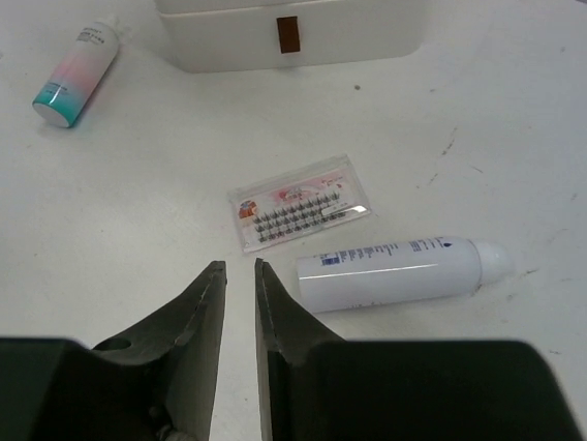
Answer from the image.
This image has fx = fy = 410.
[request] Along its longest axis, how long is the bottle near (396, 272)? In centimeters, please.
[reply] 15.2 cm.
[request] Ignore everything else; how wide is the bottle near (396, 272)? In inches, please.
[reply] 1.7 in.
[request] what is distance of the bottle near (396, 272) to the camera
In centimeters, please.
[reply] 28.9 cm.
